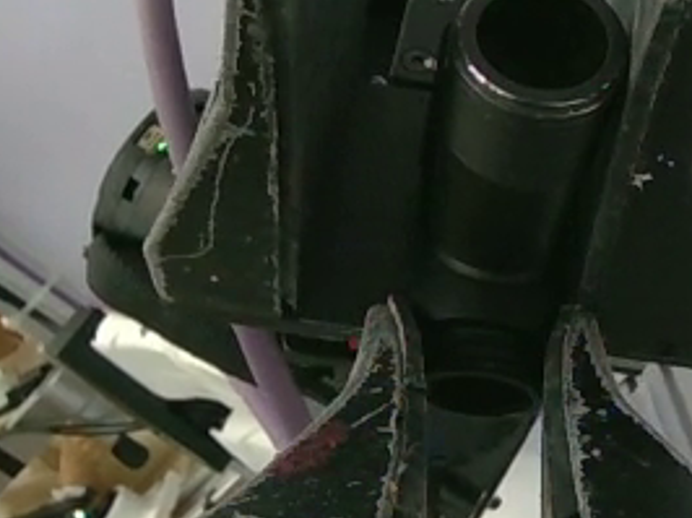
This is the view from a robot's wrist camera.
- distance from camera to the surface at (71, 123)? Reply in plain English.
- Roughly 681 millimeters from the viewpoint.
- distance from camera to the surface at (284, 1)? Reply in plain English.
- Roughly 105 millimeters from the viewpoint.
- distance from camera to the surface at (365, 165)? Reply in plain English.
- Roughly 171 millimeters from the viewpoint.
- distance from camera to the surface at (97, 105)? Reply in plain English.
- Roughly 674 millimeters from the viewpoint.
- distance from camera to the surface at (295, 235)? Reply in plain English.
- Roughly 137 millimeters from the viewpoint.
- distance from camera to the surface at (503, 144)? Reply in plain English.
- Roughly 121 millimeters from the viewpoint.
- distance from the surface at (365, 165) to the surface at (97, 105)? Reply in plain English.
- They're about 533 millimeters apart.
